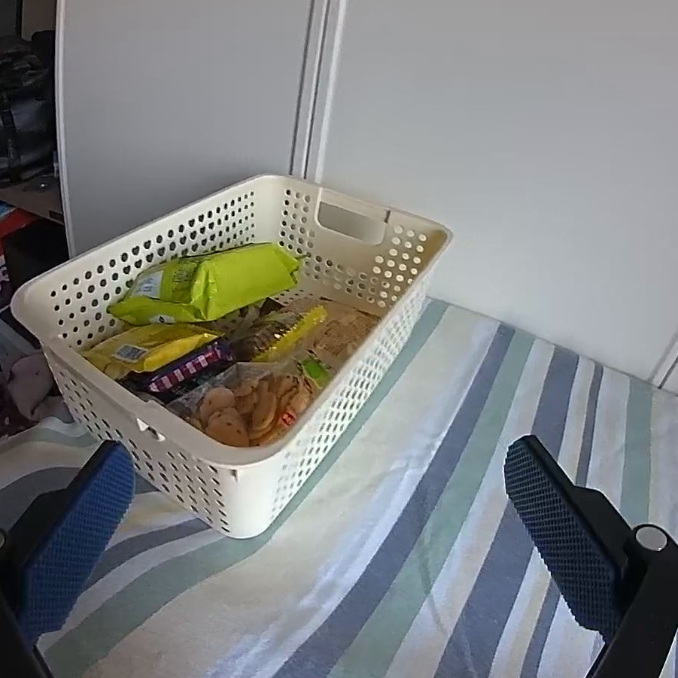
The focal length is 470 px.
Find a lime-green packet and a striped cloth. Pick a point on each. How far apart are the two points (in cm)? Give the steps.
Lime-green packet: at (206, 287), depth ≈ 28.7 cm
Striped cloth: at (394, 636), depth ≈ 20.1 cm
Gap in the image plane ≈ 22.0 cm
Depth gap = 28.7 − 20.1 = 8.6 cm
Distance = √(gap in the image plane² + depth gap²) = √(22.0² + 8.6²) = 23.6 cm
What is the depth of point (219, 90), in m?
0.48
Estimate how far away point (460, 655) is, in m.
0.20
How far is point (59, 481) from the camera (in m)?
0.21
